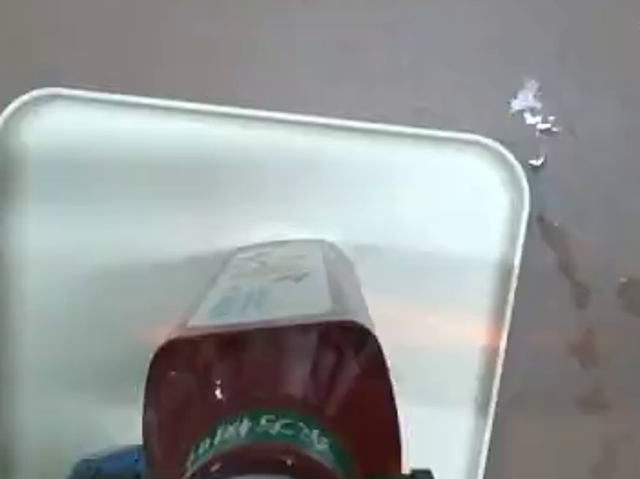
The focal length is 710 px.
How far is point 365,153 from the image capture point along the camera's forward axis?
35.4 centimetres

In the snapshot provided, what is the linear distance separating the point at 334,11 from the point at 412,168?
8.5 cm

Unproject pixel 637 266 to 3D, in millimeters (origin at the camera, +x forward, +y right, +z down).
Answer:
(366, 163, 14)

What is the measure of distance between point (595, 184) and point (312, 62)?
0.154m

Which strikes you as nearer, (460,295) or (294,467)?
(294,467)

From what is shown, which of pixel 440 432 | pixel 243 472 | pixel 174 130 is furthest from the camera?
pixel 440 432

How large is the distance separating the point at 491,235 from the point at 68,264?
216 millimetres

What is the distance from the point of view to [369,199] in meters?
0.357

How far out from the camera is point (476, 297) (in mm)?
365

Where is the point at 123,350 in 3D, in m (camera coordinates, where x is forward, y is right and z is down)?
(0.364, -0.103, 0.058)

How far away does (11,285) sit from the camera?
0.358 m

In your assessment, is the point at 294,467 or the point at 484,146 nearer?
the point at 294,467

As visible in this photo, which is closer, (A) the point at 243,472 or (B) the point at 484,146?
(A) the point at 243,472

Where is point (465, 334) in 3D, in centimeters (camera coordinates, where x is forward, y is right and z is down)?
(36.7, 7.6, 5.0)

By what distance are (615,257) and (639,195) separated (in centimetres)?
3.3

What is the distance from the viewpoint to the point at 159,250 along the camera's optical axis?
35.8 centimetres

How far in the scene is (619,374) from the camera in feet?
1.227

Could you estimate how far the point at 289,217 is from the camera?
0.357 metres

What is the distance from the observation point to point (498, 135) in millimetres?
356

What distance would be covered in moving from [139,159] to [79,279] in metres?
0.070

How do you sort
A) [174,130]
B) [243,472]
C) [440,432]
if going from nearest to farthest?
[243,472]
[174,130]
[440,432]

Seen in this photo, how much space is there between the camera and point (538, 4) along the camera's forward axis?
34.8cm

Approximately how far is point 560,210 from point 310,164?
0.129 metres
